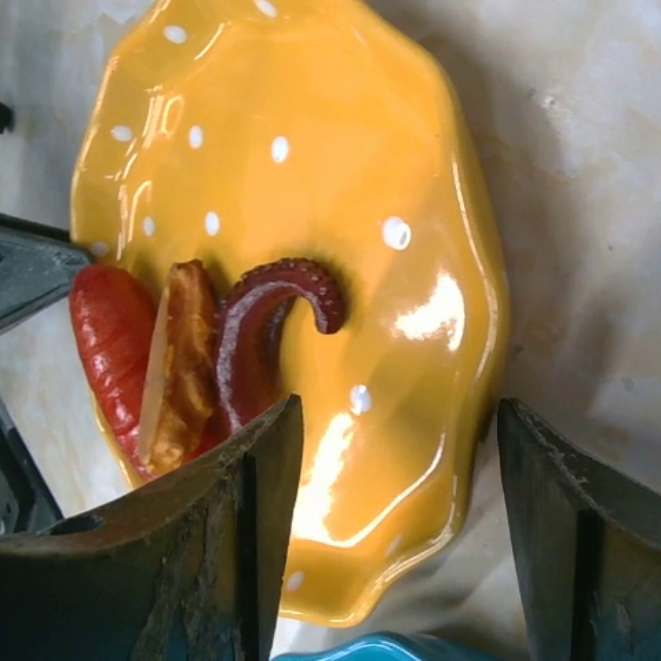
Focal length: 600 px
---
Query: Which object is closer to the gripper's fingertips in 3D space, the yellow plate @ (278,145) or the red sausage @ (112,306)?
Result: the yellow plate
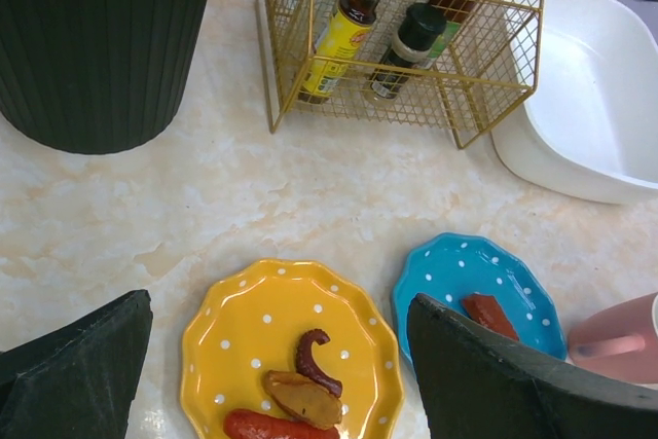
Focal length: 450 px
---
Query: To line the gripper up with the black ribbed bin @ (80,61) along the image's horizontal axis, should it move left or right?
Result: left
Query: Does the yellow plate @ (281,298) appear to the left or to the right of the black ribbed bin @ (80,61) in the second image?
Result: right
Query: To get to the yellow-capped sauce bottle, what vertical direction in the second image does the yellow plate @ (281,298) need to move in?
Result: up
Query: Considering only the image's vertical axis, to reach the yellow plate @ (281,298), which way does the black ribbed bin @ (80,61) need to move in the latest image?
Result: down
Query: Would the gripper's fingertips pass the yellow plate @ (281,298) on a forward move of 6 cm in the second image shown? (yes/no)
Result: no
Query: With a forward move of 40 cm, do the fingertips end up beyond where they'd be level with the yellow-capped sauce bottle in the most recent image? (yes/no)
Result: yes
